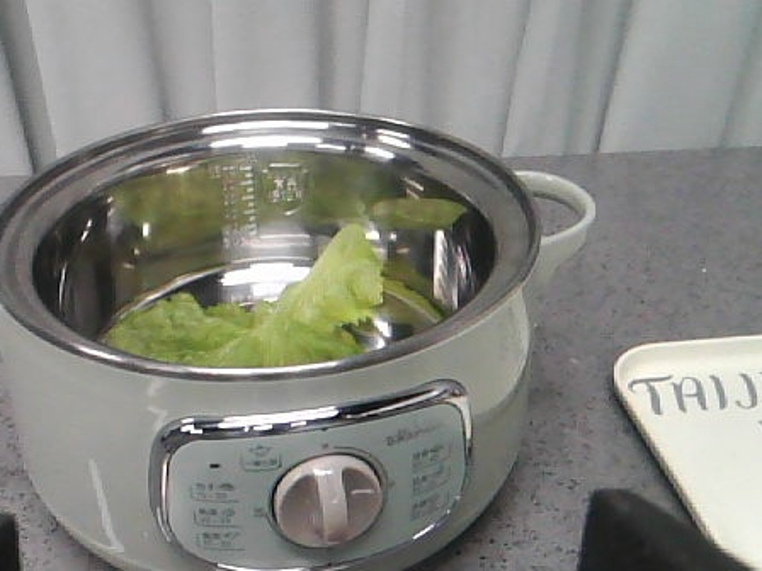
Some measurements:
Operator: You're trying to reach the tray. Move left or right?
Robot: Right
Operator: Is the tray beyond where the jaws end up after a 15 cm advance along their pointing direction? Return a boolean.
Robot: True
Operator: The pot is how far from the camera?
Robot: 28.8 cm
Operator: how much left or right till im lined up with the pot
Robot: Right 0.6 cm
